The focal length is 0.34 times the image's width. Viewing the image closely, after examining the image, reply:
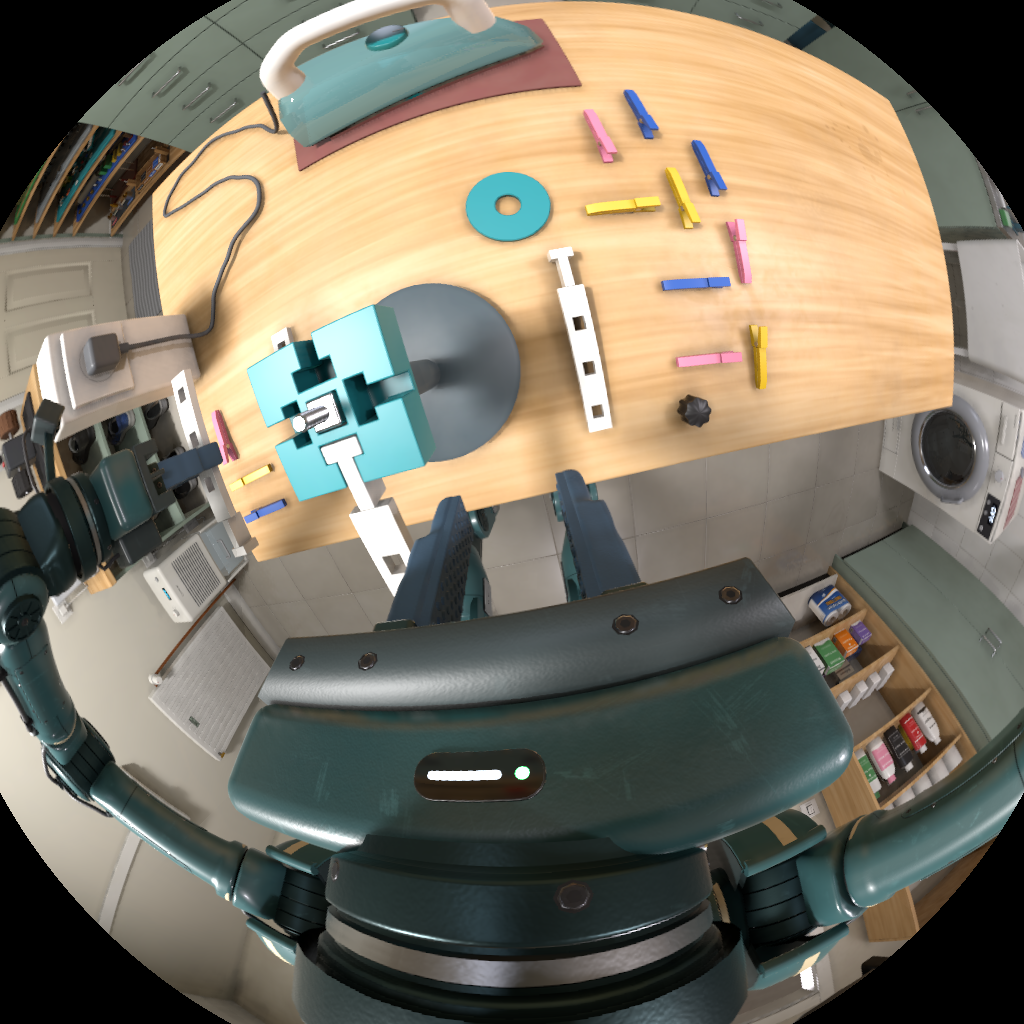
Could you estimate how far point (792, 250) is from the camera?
0.762 feet

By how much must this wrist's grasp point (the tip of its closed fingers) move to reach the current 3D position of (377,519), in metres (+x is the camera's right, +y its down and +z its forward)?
(-0.068, 0.008, 0.016)

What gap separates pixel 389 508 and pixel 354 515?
0.82 inches

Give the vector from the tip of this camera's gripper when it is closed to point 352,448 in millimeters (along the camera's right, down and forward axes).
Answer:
(-74, -25, -4)

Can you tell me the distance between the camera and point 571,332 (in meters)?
0.29

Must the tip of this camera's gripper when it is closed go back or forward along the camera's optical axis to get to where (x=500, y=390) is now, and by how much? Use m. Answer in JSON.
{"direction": "forward", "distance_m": 0.164}

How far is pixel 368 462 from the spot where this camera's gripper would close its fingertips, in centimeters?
6.9

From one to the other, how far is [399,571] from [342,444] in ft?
0.26

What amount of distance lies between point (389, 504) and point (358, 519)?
0.02 meters

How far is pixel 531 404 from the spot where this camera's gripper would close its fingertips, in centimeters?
21.2

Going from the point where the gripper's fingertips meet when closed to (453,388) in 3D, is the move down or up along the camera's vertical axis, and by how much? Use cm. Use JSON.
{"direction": "up", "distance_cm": 11.3}

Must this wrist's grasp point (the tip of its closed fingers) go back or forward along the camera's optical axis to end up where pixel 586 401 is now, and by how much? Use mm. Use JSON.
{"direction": "forward", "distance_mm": 170}

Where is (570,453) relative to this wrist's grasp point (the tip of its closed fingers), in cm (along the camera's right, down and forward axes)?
(6.1, -5.7, 20.6)

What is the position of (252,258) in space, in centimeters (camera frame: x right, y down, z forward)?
(-29.9, -29.2, 25.1)

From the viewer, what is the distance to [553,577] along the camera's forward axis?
1490 millimetres

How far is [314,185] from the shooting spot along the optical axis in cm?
21.8

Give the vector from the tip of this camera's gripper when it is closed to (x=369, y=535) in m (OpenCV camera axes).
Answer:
(-0.075, 0.016, 0.022)

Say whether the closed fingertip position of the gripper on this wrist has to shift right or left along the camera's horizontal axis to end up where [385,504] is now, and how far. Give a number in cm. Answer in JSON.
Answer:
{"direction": "left", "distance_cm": 6.3}

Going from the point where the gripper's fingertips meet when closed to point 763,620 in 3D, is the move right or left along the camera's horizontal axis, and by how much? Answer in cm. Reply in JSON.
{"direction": "right", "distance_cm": 4.3}

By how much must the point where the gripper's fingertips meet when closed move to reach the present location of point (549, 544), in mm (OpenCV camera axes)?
(152, 135, 1263)
